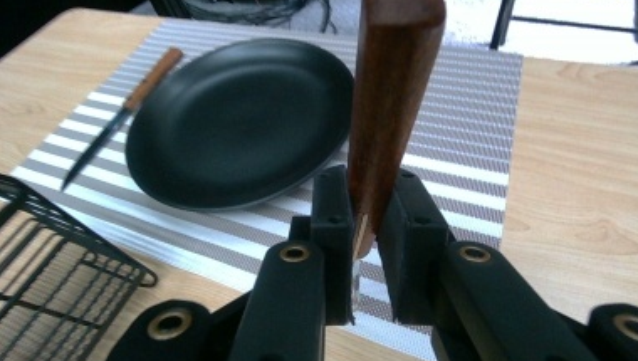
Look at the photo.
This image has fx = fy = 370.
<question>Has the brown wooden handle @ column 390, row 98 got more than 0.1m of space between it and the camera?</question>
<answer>No.</answer>
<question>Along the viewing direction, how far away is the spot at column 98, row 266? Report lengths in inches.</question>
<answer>~11.3in.</answer>
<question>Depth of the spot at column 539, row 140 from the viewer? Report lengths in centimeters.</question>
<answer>~29.0cm.</answer>
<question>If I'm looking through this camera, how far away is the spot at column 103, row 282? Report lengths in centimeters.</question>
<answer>~27.9cm.</answer>
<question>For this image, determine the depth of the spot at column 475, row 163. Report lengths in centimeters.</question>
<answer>~28.7cm.</answer>
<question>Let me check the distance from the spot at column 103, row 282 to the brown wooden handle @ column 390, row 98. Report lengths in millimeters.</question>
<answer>~295mm.</answer>
